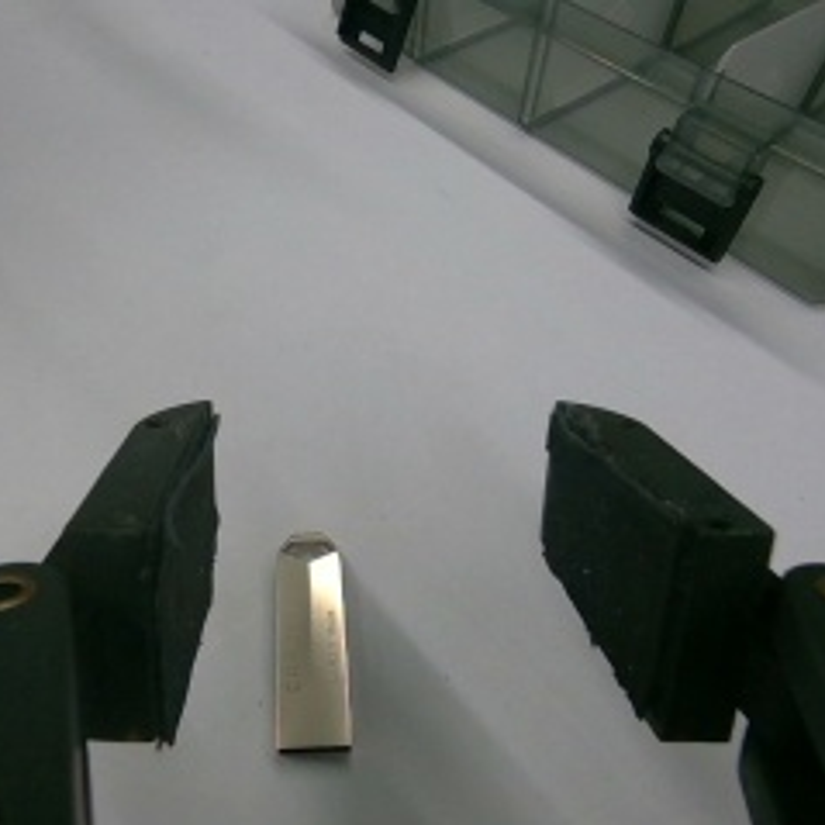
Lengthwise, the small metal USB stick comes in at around 3.8 centimetres.
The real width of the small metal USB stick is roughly 1.2 centimetres.
